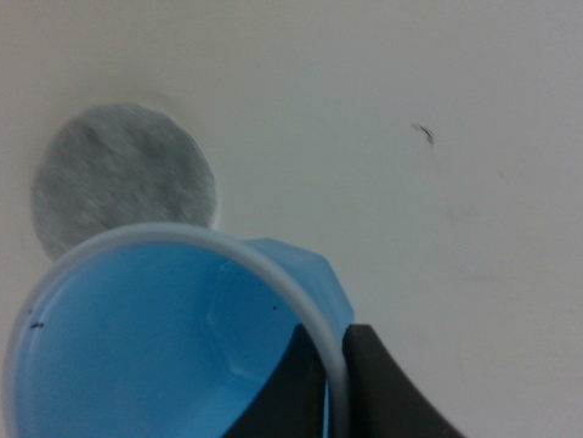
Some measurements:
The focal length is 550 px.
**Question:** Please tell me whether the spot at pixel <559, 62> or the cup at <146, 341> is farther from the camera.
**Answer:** My answer is the spot at pixel <559, 62>.

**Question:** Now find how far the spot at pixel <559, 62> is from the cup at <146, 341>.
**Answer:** Close to 8.7 inches.

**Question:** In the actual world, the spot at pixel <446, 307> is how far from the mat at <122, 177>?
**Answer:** 6.4 inches or so.

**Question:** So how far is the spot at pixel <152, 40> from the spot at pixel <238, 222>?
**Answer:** About 3.6 inches apart.

